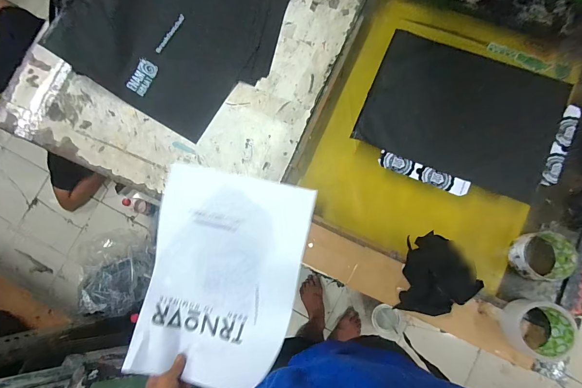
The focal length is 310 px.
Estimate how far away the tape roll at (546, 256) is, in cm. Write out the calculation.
Endpoints: (507, 256), (577, 256)
Real size ≈ 12.0 cm
Apparent size = 577 − 507 = 70 px
Distance = focal length × real size ÷ apparent size = 310 × 12.0 ÷ 70 = 53.1 cm
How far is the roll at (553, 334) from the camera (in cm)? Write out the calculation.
Endpoints: (501, 328), (578, 328)
Real size ≈ 12.7 cm
Apparent size = 578 − 501 = 77 px
Distance = focal length × real size ÷ apparent size = 310 × 12.7 ÷ 77 = 51.1 cm
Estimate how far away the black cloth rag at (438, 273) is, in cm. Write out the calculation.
Endpoints: (400, 291), (480, 291)
Real size ≈ 14.1 cm
Apparent size = 480 − 400 = 80 px
Distance = focal length × real size ÷ apparent size = 310 × 14.1 ÷ 80 = 54.6 cm
